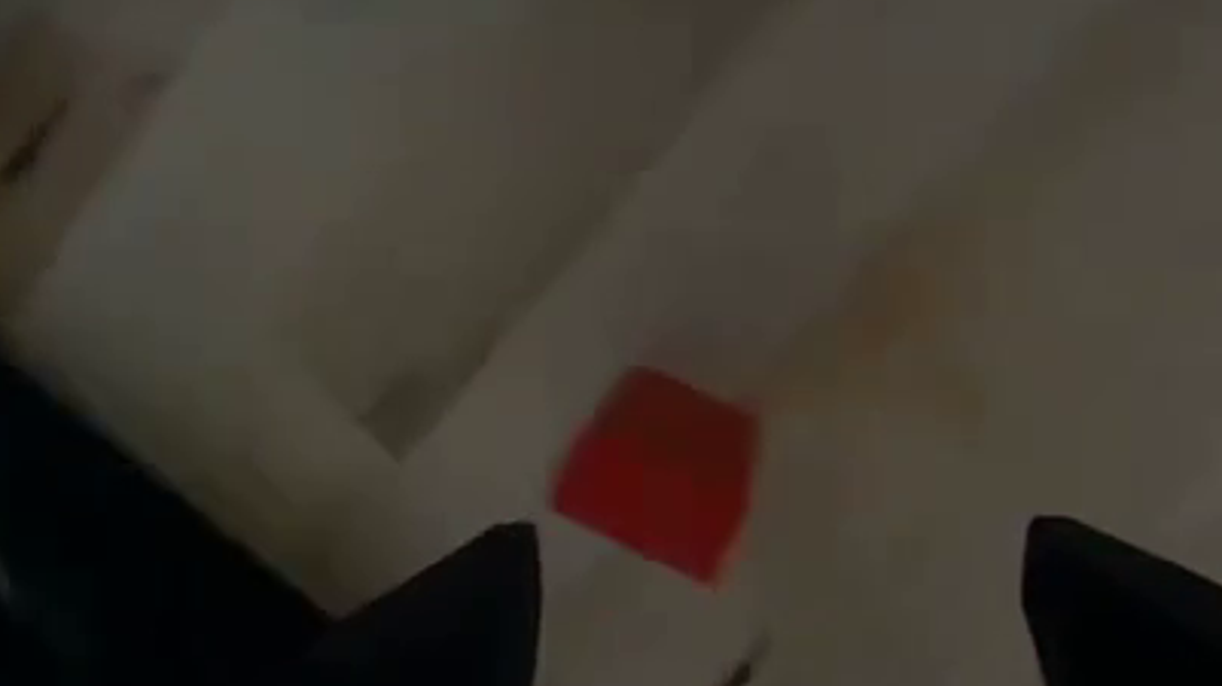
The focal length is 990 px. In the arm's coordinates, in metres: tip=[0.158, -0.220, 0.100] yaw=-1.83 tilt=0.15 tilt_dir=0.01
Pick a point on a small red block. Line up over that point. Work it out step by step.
Small red block: pixel (653, 483)
Where the gripper would land: (767, 375)
Gap right in the image ~ -0.021 m
Gap up in the image ~ -0.009 m
Image right, in the arm's axes = (cos(yaw), sin(yaw)) = (cos(-1.83), sin(-1.83)) = (-0.256, -0.967)
Image up, in the arm's axes = (-sin(yaw), cos(yaw)) = (0.967, -0.256)
Move = gap right * image right + gap up * image up = -0.021 * (-0.256, -0.967) + (-0.009) * (0.967, -0.256) = (-0.003, 0.023) m
Goal = tip + move = (0.158, -0.220) + (-0.003, 0.023) = (0.155, -0.197) m
Distance to move = sqrt((-0.003)**2 + 0.023**2) = 0.023 m
Lined up to begin with (within 0.02 m)? 0.023 >= 0.02, so no
